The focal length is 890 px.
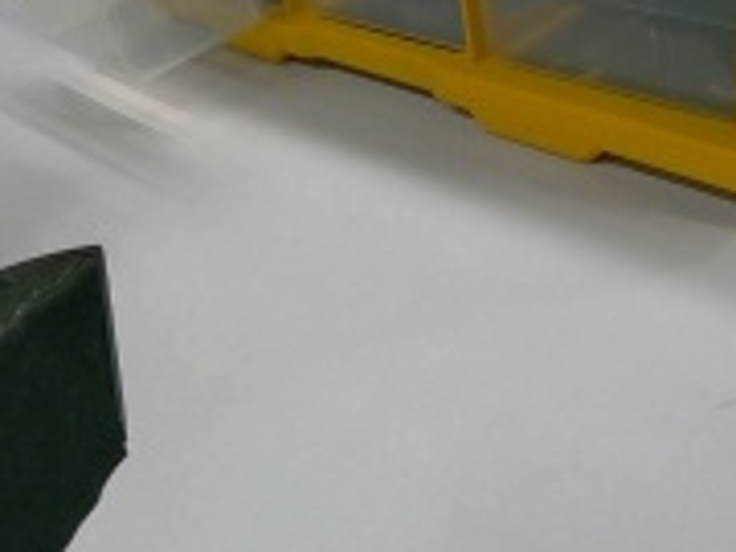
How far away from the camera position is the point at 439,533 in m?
0.207

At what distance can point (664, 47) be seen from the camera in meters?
0.281

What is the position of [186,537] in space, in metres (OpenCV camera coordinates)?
(-0.043, 0.062, 0.224)

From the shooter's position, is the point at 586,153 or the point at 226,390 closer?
the point at 226,390

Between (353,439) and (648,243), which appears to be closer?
(353,439)

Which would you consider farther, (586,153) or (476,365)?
(586,153)

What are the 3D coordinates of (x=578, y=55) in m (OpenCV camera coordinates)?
(0.076, -0.079, 0.309)

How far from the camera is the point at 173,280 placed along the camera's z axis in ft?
1.025

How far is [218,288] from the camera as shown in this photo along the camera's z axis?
303mm

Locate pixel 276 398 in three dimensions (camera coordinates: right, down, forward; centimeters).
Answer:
(-2.5, 3.4, 25.5)

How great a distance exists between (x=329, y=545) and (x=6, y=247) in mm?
204

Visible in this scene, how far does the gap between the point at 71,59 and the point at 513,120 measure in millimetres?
287

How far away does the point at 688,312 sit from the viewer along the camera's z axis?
0.805ft

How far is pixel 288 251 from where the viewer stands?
0.312 meters

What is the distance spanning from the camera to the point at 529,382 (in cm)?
23.8

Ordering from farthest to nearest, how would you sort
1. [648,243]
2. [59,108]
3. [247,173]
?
[59,108], [247,173], [648,243]

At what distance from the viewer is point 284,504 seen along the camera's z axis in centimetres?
22.4

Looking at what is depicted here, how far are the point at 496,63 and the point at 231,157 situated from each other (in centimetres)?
11.7

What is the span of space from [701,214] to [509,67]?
0.097 m

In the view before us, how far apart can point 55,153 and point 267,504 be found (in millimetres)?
246

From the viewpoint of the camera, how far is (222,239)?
12.85 inches

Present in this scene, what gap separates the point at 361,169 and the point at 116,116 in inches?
5.78

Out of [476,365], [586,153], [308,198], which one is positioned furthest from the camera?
[308,198]
